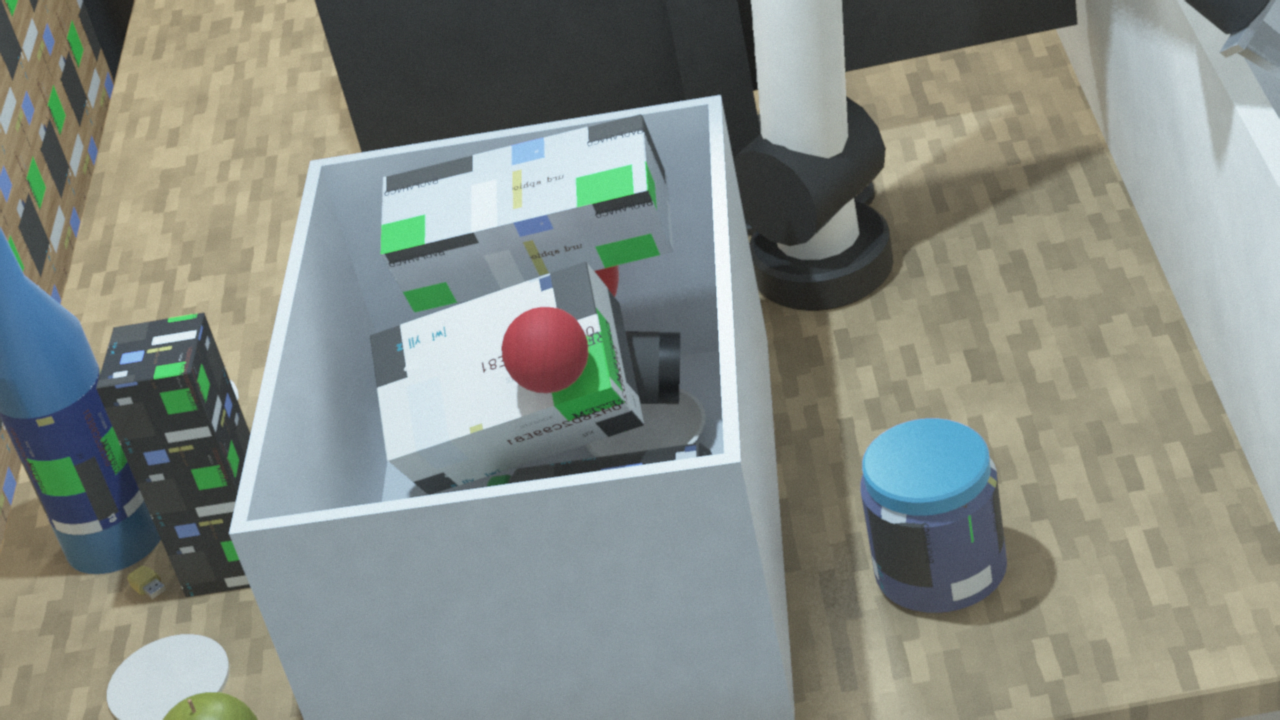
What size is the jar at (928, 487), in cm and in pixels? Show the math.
Actual size ≈ 12.4 cm
Edge pixels: (921, 419), (943, 611)
Size in pixels = sqrt((943 - 921)^2 + (611 - 419)^2) = 193 px
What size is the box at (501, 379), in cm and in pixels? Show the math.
Actual size ≈ 17.5 cm
Edge pixels: (381, 419), (626, 339)
Size in pixels = sqrt((626 - 381)^2 + (419 - 339)^2) = 258 px
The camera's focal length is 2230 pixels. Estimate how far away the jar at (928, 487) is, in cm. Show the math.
Distance from the camera = focal length * actual size / size in pixels = 2230 * 12.4 / 193 = 143.3 cm
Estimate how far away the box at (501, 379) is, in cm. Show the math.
Distance from the camera = focal length * actual size / size in pixels = 2230 * 17.5 / 258 = 151.3 cm
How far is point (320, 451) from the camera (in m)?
1.49
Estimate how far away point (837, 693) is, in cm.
140.6
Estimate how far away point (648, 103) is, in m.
1.83
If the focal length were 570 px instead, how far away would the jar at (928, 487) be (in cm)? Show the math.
Distance from the camera = focal length * actual size / size in pixels = 570 * 12.4 / 193 = 36.6 cm
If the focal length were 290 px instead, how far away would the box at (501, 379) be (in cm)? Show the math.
Distance from the camera = focal length * actual size / size in pixels = 290 * 17.5 / 258 = 19.7 cm
